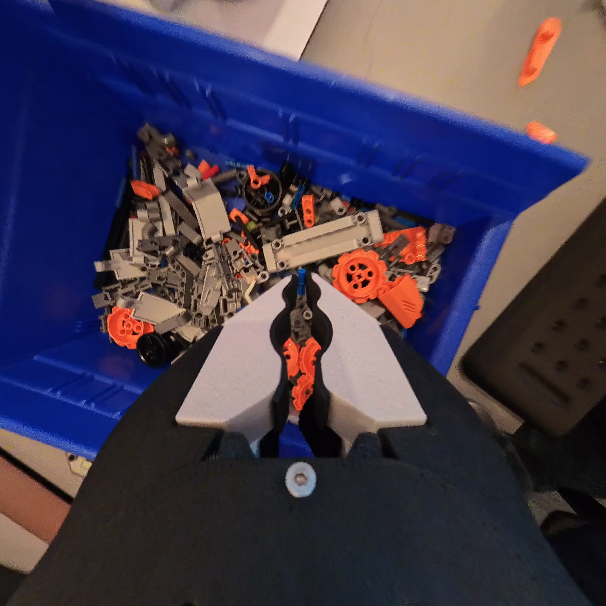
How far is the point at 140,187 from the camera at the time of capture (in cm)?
20.1

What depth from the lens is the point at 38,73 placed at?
139 millimetres

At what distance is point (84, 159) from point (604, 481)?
0.62 metres

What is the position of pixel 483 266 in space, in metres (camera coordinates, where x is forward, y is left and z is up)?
(0.163, -0.116, 0.023)

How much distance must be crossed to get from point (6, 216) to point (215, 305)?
12.7cm

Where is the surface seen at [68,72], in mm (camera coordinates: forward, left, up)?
(150, 138, 136)

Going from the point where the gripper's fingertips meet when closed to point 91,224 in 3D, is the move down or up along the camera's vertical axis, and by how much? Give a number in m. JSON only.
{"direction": "up", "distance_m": 0.045}

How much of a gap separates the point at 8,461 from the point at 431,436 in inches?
15.71

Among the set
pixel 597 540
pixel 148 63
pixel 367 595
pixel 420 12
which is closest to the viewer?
pixel 367 595

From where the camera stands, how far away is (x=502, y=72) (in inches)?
7.59

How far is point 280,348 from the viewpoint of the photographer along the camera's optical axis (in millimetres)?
101

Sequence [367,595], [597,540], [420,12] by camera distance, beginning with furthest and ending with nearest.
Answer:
[420,12] > [597,540] > [367,595]

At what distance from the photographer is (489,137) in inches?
4.28

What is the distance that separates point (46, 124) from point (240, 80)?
0.405ft

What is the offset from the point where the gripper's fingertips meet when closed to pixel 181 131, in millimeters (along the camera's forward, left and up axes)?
(39, 91, 113)

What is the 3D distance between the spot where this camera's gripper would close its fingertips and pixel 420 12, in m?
0.22

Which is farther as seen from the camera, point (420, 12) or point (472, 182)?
point (420, 12)

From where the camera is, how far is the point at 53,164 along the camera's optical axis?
0.521 feet

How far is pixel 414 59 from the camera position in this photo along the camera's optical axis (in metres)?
0.20

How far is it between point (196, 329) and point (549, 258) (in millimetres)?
299

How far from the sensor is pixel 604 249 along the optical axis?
0.619 feet

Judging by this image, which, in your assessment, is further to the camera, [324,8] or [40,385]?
[324,8]

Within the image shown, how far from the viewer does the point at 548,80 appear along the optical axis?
0.19 m

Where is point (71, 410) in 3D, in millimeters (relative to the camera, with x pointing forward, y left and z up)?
(155, 141, -66)

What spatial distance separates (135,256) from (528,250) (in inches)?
12.23

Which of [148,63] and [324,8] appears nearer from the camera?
[148,63]

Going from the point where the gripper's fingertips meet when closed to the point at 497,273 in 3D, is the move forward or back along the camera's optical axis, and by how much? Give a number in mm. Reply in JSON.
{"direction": "forward", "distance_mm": 61}
